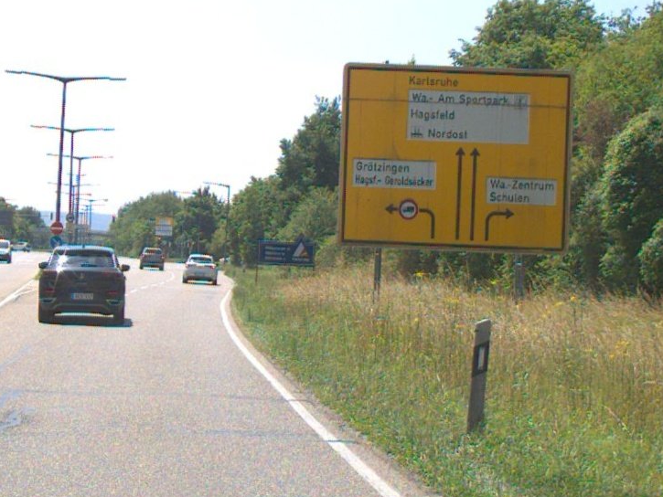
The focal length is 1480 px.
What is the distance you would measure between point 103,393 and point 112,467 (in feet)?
17.8

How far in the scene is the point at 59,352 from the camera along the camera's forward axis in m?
21.3

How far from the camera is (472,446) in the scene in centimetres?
1104

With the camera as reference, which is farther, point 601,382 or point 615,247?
point 615,247

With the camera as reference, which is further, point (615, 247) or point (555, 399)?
point (615, 247)

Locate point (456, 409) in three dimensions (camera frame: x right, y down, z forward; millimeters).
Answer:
(1177, 1460, 14301)

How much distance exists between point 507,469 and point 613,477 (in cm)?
70

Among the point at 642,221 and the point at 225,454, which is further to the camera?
the point at 642,221

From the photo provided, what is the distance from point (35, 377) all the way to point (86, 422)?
444 centimetres

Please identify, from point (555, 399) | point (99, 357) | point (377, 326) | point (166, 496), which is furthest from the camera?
point (377, 326)

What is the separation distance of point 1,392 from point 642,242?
32.6 metres

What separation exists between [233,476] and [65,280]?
62.2ft

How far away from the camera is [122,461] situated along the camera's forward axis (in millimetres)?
10552

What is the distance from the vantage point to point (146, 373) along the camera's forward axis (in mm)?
18329

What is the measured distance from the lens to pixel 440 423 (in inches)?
475

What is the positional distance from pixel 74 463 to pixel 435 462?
255 centimetres

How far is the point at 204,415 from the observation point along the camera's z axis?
13871 millimetres

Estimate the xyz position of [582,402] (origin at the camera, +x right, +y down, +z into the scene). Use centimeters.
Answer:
(249, 147, 1524)

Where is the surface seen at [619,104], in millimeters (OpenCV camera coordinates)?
(10294, -4940, 55018)

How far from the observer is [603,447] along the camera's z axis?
12260 mm

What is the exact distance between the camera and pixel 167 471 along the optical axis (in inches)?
398

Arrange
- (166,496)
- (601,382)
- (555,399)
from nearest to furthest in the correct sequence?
(166,496) → (555,399) → (601,382)

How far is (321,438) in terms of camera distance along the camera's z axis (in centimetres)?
1240
